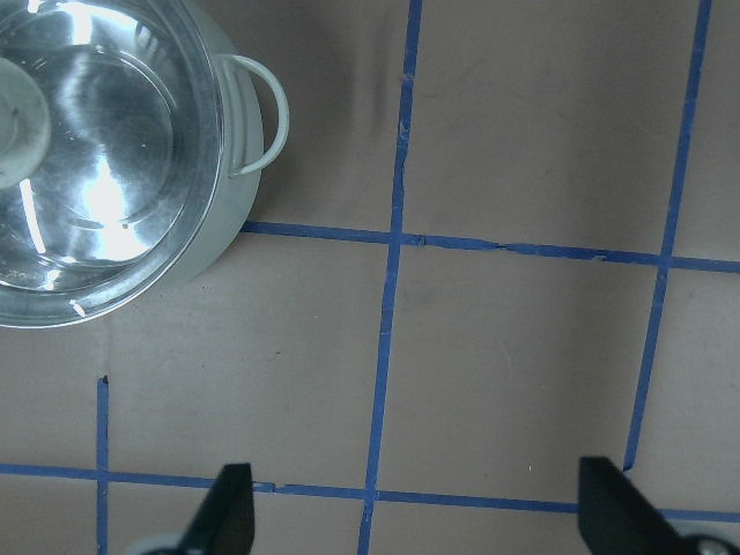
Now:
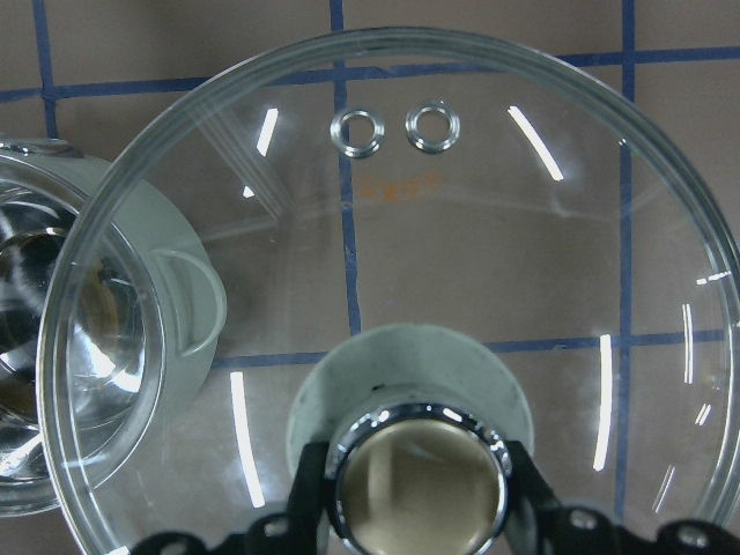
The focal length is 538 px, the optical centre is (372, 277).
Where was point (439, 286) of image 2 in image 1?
[489, 177]
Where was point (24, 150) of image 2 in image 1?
out of view
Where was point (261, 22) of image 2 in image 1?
out of view
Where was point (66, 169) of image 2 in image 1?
out of view
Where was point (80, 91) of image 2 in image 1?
out of view
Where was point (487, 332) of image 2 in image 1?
[529, 232]
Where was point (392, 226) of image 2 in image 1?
[451, 106]
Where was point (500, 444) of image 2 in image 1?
moved
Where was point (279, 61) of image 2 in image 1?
out of view
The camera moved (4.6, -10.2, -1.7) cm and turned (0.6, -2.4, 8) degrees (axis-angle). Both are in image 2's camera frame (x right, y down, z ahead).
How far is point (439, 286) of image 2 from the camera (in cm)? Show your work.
Same point in image 1: (489, 177)
Lens distortion: small
Without the rotation = (489, 177) rotated by (-0.6, 2.4, -8) degrees = (498, 165)
Disparity in y = 165 - 286 = -121 px
Pixels from centre = 165 - 277 = -112 px
Depth = (focal length * move down - pixels from centre * move ahead) / disparity = (538 * (-10.2) - (-112) * (-1.7)) / (-121) = (-5487.6 - 190.4) / (-121) = -5678 / (-121) = 46.9 cm
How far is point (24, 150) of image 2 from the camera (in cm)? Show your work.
Same point in image 1: out of view, so can't triangulate
Depth: about 34.4 cm
